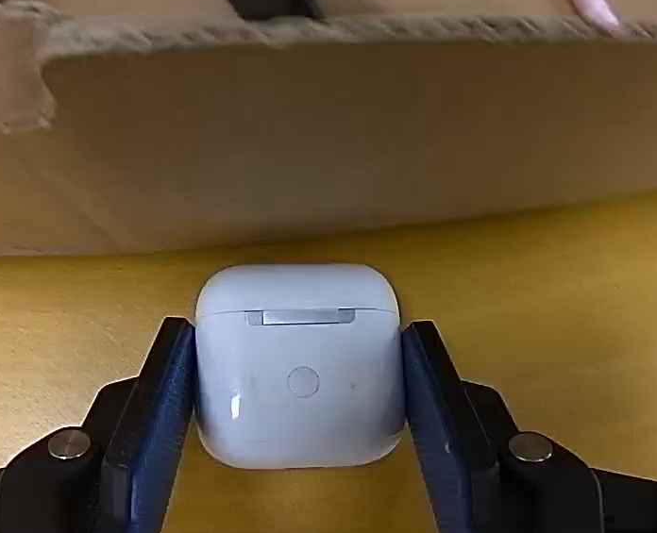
Camera-to-point [75, 164] range, in cm? Leave out the unit.

7.4

Camera-to-point [348, 106] range, in cm? Leave out the unit.

6.8

Tell me how far into the scene point [314, 202] sits, measured from the camera. [cm] Leave out the unit.

10.4

